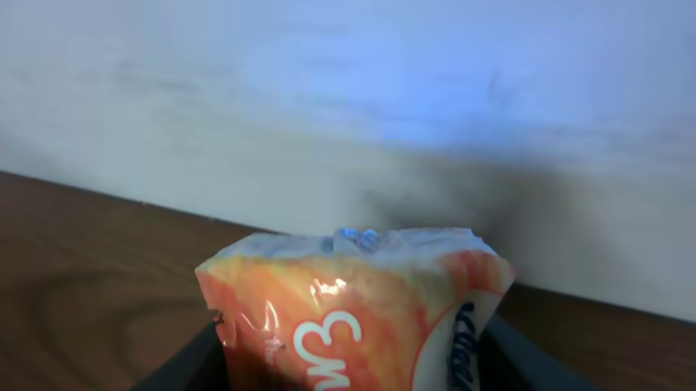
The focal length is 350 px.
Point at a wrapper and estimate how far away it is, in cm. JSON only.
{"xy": [353, 310], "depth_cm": 5.9}
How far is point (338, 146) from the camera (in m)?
0.193
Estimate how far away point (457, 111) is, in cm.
15.4
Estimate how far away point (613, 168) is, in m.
0.153
